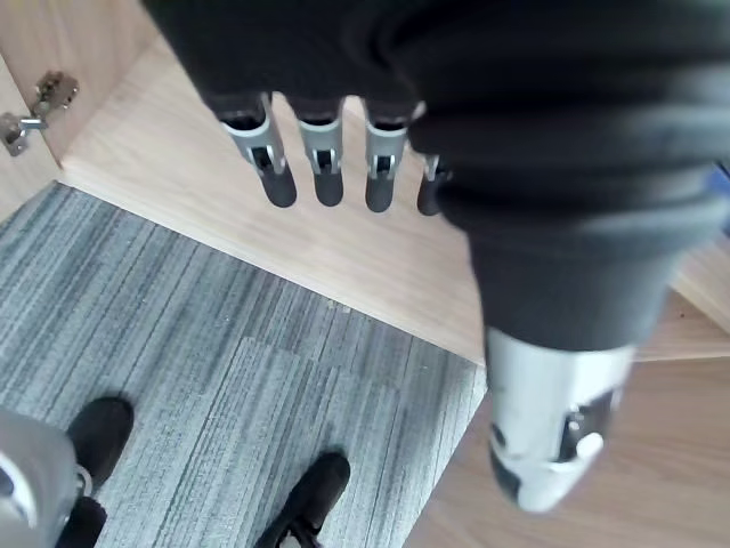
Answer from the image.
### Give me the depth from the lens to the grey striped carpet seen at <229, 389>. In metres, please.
The depth is 0.529 metres.

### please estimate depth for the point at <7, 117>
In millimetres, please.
I'd estimate 311 millimetres.

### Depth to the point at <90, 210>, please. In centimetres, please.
I'd say 49.3 centimetres.

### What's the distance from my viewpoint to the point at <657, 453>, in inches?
Maybe 18.7 inches.

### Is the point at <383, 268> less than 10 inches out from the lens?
no

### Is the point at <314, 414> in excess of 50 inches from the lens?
no

